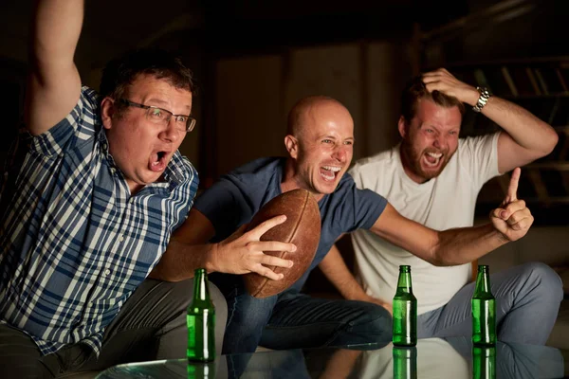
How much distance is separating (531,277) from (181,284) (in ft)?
3.99

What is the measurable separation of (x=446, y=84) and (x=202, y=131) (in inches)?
152

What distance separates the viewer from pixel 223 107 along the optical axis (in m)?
6.36

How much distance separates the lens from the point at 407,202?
273 centimetres

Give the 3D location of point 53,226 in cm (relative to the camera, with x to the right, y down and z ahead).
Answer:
(-58, 9, 173)

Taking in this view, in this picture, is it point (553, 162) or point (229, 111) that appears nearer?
point (553, 162)

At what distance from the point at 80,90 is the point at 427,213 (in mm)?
1529

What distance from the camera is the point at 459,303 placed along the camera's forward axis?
2537 mm

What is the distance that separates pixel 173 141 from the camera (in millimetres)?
1896

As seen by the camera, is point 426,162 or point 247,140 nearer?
point 426,162

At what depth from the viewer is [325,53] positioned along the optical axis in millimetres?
6156

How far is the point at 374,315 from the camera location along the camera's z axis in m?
2.31

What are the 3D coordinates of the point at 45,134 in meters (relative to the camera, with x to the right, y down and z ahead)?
(-0.57, -0.13, 1.65)

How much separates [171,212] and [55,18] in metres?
0.70

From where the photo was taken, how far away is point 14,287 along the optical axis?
1729mm

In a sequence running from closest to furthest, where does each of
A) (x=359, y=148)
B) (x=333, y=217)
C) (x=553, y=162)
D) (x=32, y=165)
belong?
(x=32, y=165), (x=333, y=217), (x=553, y=162), (x=359, y=148)

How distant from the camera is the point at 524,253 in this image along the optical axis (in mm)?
3178

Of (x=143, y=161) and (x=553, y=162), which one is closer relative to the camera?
(x=143, y=161)

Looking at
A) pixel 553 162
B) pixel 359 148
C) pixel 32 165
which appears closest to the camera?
pixel 32 165

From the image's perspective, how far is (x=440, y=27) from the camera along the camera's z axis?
18.4 ft

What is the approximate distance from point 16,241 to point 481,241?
138 centimetres

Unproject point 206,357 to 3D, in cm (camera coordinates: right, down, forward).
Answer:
(-18, 39, 158)

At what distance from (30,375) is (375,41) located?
4938 mm
